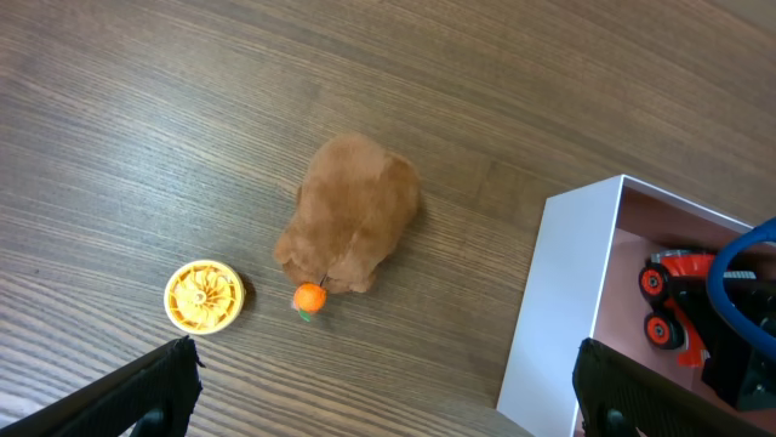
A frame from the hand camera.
Query: Is the fingertip distance to the brown plush bear shorter than 200 mm? Yes or no?
Result: Yes
